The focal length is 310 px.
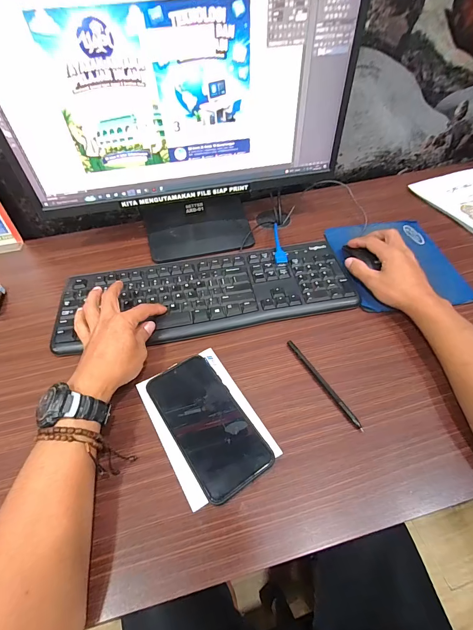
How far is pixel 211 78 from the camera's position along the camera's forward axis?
0.430m

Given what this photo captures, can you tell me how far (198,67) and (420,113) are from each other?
1.652 ft

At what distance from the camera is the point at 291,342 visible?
16.23 inches

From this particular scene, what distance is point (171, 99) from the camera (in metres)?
0.436

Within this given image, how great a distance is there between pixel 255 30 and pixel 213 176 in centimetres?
18.1

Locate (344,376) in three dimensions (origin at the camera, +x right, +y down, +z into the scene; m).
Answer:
(0.136, 0.079, 0.384)

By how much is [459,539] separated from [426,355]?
86.9cm

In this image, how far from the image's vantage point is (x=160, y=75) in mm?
416

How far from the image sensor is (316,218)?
62.5 cm

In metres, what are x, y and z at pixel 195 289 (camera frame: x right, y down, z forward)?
(-0.062, -0.037, 0.469)

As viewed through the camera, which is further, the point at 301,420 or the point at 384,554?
the point at 384,554

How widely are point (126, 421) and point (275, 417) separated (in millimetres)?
175

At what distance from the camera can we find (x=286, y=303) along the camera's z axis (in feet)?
1.461

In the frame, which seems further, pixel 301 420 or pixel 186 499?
pixel 301 420

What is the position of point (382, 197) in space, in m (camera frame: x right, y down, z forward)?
(0.306, -0.242, 0.662)

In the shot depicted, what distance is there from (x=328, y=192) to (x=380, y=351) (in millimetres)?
369

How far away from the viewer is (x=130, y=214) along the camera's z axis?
2.160 ft

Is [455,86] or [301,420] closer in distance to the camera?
[301,420]

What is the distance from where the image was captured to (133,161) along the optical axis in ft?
1.573

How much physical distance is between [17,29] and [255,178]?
1.118 ft

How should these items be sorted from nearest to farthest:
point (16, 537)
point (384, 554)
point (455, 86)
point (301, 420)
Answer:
point (16, 537), point (301, 420), point (384, 554), point (455, 86)

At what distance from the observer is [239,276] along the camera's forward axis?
0.483 meters

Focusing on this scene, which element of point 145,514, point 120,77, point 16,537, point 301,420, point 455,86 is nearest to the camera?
point 16,537
